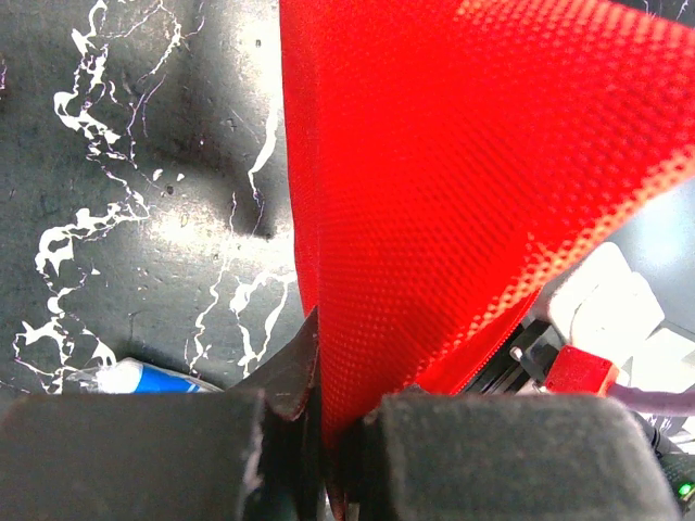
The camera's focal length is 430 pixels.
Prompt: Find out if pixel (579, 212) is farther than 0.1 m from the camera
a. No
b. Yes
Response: a

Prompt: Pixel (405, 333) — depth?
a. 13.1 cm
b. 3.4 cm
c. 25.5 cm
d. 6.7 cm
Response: d

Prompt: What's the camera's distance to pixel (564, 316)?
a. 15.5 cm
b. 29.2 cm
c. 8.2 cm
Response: a

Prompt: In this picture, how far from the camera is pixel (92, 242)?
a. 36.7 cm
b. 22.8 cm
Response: b

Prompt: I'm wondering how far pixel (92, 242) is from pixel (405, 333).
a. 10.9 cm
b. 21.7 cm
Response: b

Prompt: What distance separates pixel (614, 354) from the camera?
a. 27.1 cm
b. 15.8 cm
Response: b

